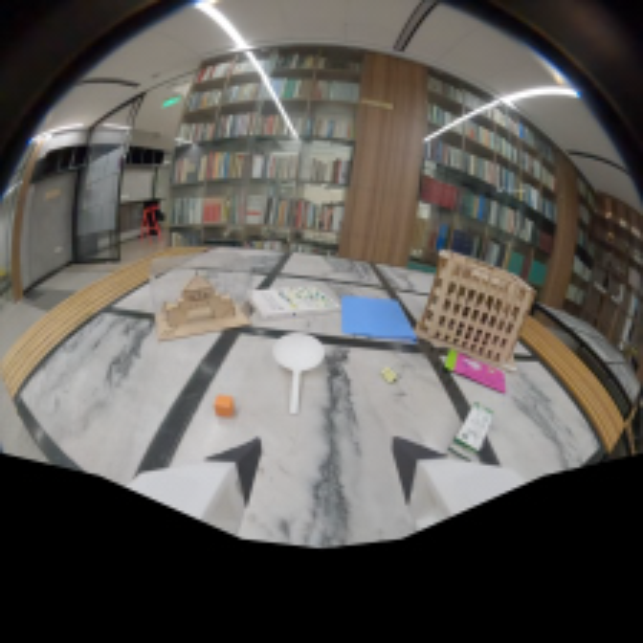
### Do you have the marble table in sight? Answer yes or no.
yes

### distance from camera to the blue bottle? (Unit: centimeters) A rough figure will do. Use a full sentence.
I can't spot any blue bottle.

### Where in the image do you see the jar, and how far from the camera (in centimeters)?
I don't see a jar.

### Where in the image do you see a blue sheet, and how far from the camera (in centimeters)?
column 377, row 317, 85 centimetres

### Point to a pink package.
column 480, row 374

